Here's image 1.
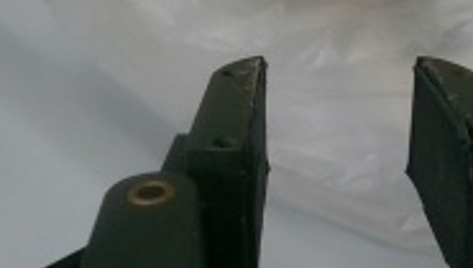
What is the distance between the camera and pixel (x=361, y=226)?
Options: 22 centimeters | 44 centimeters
22 centimeters
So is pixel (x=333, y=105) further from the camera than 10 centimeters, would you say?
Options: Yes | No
Yes
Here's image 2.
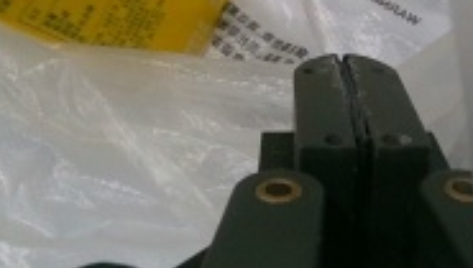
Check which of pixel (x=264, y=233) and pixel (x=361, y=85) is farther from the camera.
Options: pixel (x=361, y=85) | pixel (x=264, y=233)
pixel (x=361, y=85)
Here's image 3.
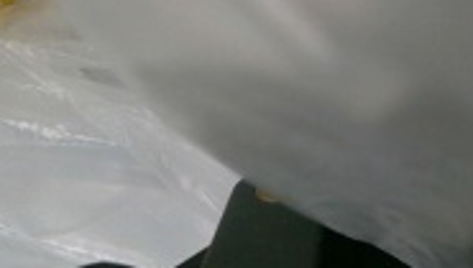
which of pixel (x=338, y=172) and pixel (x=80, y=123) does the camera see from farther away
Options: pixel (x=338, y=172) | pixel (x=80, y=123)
pixel (x=80, y=123)
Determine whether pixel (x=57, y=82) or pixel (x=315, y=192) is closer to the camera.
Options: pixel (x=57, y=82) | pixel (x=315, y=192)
pixel (x=315, y=192)
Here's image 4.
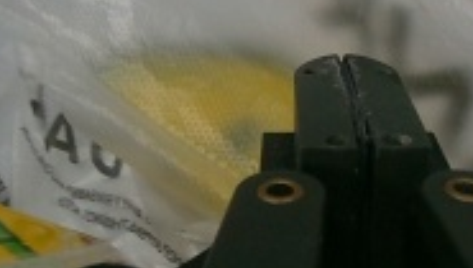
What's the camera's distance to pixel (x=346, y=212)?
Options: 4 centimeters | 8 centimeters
8 centimeters
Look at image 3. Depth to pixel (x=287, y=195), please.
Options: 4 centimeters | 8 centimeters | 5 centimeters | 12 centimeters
8 centimeters
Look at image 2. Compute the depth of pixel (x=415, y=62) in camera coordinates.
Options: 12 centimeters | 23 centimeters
12 centimeters
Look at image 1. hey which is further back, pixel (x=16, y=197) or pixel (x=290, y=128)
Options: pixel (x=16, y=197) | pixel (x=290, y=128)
pixel (x=16, y=197)
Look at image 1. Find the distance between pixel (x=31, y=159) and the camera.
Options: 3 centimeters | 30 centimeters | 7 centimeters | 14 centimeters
30 centimeters
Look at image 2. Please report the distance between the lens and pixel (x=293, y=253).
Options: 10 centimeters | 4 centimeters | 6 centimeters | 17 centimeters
6 centimeters
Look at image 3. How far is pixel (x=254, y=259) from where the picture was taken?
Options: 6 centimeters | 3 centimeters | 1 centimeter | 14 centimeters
6 centimeters
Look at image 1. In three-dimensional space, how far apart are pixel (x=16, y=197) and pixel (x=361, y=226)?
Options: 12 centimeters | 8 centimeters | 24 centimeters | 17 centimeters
17 centimeters
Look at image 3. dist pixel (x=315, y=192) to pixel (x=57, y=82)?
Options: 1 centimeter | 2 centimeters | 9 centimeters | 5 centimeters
9 centimeters
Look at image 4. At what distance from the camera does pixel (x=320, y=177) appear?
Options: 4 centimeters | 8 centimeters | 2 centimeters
8 centimeters
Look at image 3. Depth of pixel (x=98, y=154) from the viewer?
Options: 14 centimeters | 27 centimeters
14 centimeters
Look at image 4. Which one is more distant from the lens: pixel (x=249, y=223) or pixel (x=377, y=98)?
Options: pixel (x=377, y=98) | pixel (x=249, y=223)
pixel (x=377, y=98)
